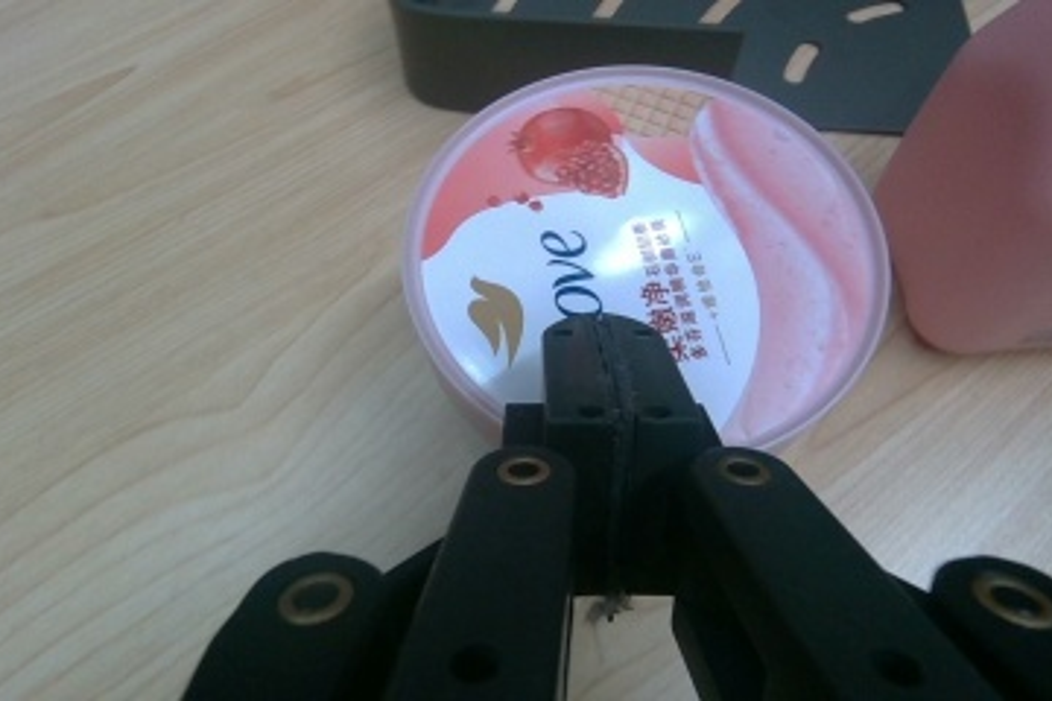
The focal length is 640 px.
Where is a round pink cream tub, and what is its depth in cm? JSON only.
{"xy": [635, 197], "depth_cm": 15.0}
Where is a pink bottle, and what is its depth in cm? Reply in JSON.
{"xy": [1018, 188], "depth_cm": 14.6}
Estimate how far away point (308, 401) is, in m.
0.192
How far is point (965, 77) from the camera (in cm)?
15.7
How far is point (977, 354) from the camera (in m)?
0.191
